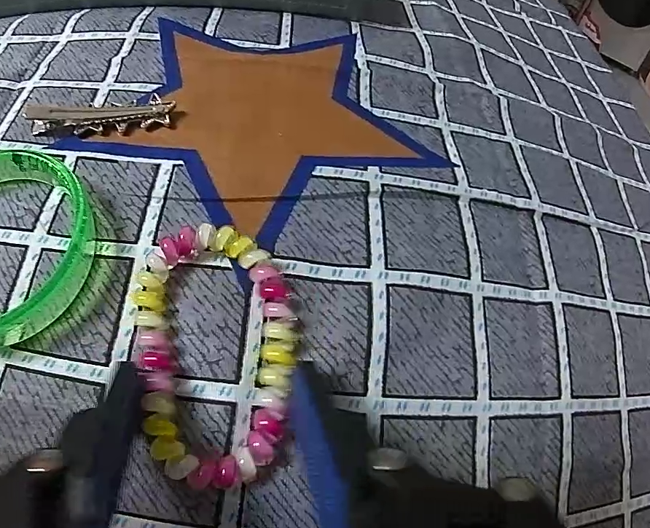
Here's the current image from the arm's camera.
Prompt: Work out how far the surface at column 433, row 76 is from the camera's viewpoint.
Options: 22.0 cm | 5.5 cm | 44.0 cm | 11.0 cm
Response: 22.0 cm

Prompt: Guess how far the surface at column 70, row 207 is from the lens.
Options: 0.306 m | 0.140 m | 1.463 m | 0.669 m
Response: 0.140 m

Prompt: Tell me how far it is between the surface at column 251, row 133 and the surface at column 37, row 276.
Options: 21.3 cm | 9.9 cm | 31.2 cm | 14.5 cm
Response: 9.9 cm

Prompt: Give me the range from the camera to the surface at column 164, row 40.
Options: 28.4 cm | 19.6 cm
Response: 19.6 cm

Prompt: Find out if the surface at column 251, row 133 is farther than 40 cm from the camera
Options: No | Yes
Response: No

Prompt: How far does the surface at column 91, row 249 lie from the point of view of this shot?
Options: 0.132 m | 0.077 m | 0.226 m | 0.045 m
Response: 0.132 m

